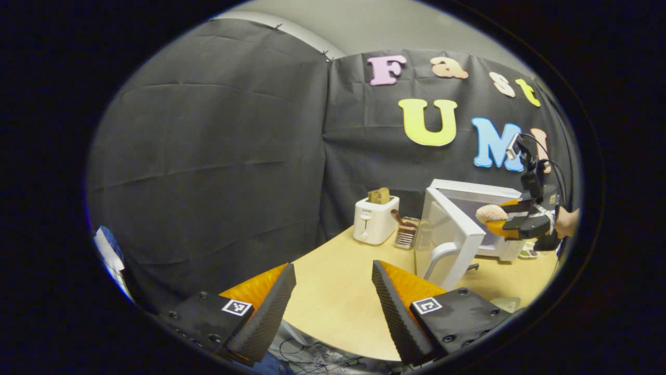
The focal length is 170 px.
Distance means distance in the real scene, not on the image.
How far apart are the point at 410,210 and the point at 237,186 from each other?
93.1 cm

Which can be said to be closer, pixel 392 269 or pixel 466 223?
pixel 392 269

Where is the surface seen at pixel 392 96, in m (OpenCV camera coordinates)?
(0.365, -0.678, 0.836)

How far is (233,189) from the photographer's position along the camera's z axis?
62.1 centimetres

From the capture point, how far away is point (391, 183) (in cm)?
94.5

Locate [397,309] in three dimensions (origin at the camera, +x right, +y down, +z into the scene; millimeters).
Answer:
(34, 72, 64)

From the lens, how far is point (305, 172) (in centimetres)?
94.6

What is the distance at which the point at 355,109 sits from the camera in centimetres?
95.1

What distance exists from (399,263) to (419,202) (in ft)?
1.72

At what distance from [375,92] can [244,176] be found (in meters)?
0.95

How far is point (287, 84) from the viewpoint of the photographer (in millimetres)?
715

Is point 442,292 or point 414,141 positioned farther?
point 414,141

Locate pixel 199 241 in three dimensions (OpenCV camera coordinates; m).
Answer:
(-0.564, 0.233, 0.493)

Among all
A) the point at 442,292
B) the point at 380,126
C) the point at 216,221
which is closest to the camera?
the point at 442,292

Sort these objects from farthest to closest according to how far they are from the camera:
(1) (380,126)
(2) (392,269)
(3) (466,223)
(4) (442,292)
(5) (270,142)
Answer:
(1) (380,126) → (5) (270,142) → (3) (466,223) → (2) (392,269) → (4) (442,292)

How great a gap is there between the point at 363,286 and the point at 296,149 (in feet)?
2.60

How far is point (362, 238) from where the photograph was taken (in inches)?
25.32

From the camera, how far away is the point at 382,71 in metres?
0.83

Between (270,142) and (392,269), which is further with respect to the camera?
(270,142)

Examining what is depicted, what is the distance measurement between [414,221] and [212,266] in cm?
94.4

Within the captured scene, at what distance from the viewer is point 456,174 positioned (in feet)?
2.49

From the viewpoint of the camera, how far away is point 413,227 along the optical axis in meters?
0.57

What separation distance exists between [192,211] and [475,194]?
1009mm
